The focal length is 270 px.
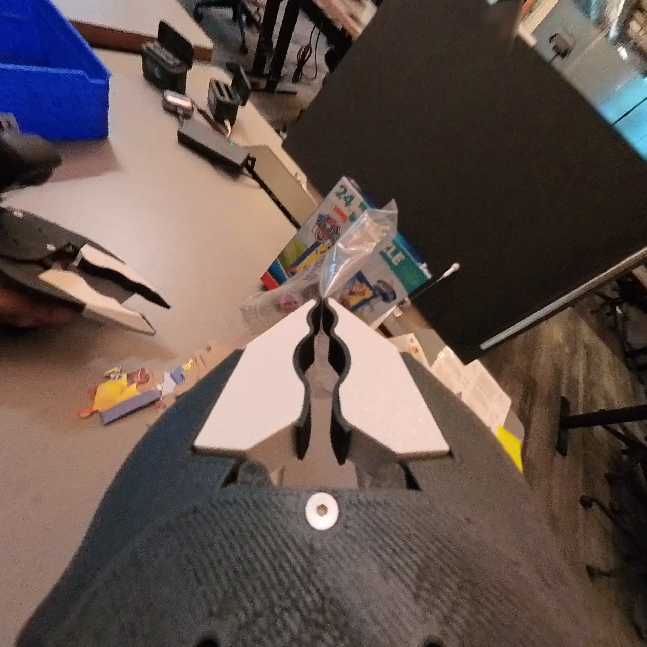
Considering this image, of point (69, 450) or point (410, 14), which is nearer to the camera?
point (69, 450)

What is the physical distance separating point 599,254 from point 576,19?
6.121 meters

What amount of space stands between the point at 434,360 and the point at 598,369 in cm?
357.1

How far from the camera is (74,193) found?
39.8cm

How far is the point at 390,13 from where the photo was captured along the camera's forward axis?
0.357m

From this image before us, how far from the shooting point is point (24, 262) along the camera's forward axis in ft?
0.770

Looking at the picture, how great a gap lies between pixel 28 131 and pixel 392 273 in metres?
0.558

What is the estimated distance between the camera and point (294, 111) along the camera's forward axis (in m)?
2.287

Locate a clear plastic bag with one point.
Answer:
(360, 241)

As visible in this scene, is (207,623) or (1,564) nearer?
(207,623)

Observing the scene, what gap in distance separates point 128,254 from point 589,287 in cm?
62.4

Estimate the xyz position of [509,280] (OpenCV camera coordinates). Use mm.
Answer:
(255, -59, 373)

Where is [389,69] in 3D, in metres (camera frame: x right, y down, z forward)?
(0.090, -0.345, 0.370)

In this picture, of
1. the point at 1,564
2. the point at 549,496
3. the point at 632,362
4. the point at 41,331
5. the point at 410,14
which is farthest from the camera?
the point at 632,362

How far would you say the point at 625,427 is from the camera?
2.322 metres

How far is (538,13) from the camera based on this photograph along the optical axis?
4.101m

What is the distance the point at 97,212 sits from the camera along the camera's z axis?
15.83 inches

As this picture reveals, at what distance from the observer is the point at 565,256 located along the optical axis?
0.342m
